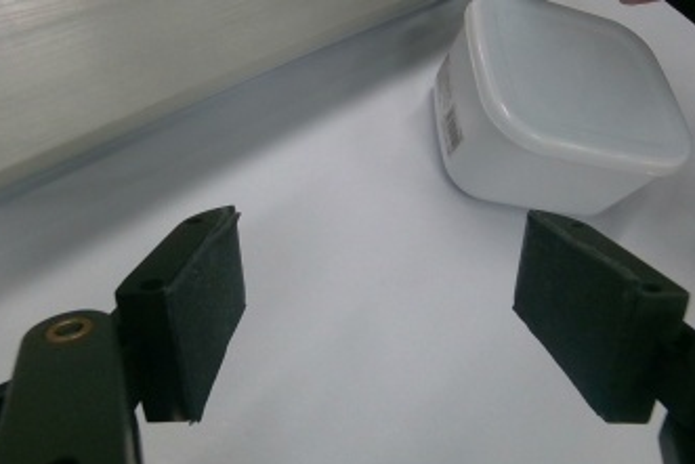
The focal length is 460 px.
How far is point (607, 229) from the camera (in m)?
0.286
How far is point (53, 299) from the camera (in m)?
0.180
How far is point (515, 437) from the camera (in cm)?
20.8
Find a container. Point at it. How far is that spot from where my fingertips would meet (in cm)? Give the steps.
Where the fingertips would meet: at (392, 278), depth ≈ 11.2 cm
Container: at (563, 99), depth ≈ 22.5 cm
Forward = object depth − fingertip depth = 22.5 − 11.2 = 11.3 cm
Right of the fingertips ≈ 9.7 cm
Down from the fingertips ≈ -8.2 cm
Distance = √(forward² + right² + down²) = √(11.3² + 9.7² + (-8.2)²) = 17.0 cm
